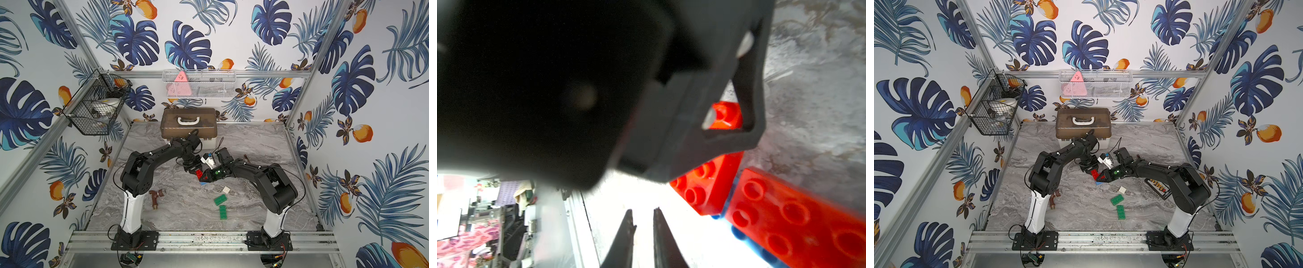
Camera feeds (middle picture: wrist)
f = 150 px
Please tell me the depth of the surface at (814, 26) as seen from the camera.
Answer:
Close to 3.7 inches.
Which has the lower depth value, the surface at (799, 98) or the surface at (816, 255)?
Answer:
Should be the surface at (816, 255).
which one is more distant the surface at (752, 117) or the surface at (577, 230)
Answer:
The surface at (577, 230) is deeper.
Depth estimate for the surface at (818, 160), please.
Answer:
Approximately 3.5 inches.
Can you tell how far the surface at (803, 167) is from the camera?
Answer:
It's 3.7 inches away.
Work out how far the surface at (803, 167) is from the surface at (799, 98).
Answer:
Looks like 1.6 inches.
